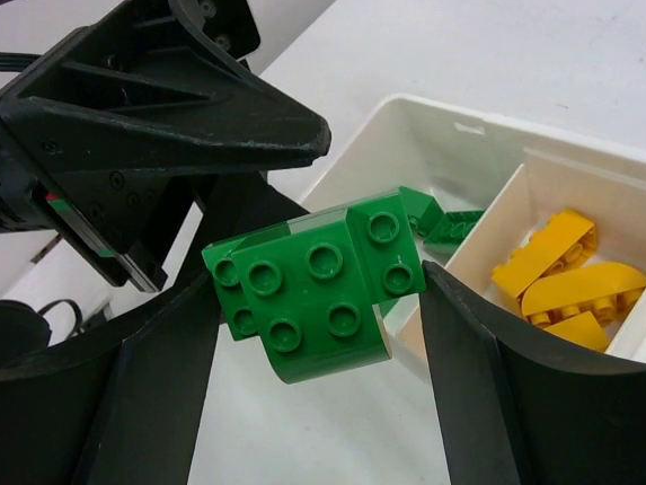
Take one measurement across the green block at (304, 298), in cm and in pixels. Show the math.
True size ≈ 5.7 cm
Edges: (228, 320), (419, 267)
Apparent size = sqrt((419 - 228)^2 + (320 - 267)^2) = 198 px
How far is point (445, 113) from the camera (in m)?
0.280
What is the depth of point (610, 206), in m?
0.236
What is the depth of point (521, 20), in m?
0.423
